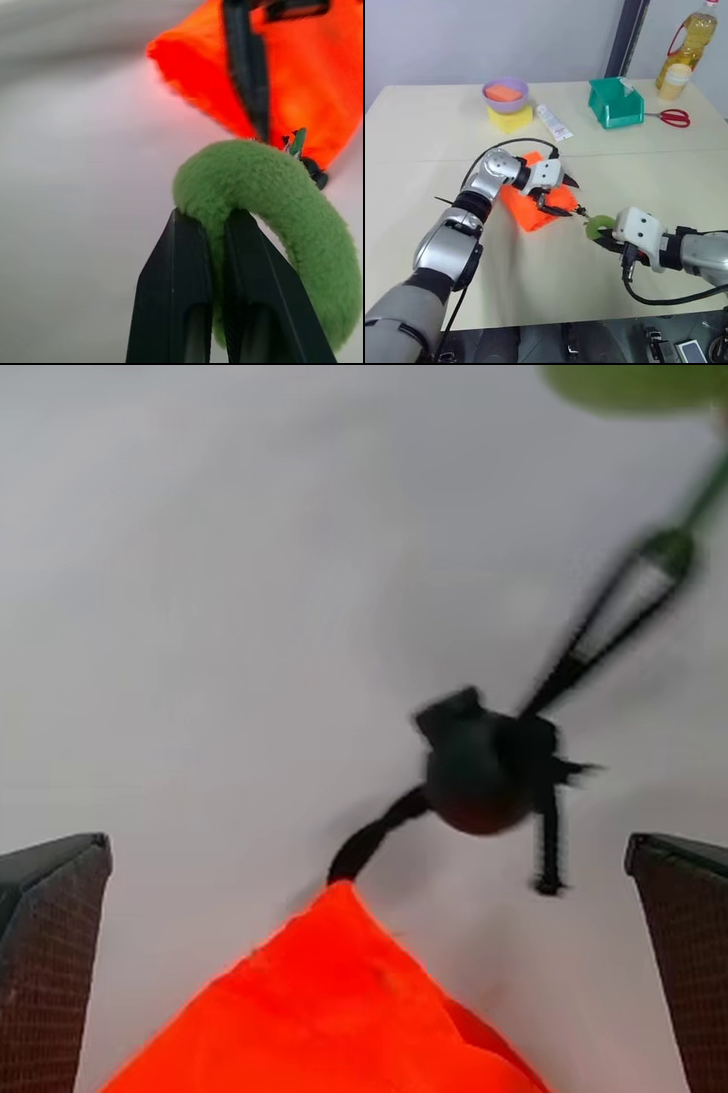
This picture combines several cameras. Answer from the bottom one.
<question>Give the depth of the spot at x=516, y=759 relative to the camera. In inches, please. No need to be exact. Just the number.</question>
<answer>5</answer>
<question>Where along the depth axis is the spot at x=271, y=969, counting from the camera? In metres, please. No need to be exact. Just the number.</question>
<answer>0.13</answer>
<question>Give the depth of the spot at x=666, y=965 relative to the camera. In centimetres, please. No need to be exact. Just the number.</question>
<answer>10</answer>
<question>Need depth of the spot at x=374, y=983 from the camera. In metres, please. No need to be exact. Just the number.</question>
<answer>0.13</answer>
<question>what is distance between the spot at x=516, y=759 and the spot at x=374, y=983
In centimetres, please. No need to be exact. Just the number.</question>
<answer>4</answer>
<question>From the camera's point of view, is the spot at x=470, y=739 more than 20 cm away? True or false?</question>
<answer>false</answer>
